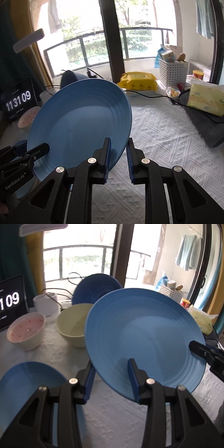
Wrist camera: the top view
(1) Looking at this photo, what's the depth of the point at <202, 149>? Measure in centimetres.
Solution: 16.4 cm
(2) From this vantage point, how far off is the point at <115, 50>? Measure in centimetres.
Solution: 45.1 cm
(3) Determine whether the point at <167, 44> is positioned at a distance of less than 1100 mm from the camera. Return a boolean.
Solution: false
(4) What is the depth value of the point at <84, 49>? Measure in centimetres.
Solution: 162.1 cm
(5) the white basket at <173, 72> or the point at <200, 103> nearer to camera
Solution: the point at <200, 103>
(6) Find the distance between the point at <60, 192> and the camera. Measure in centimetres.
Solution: 4.9 cm
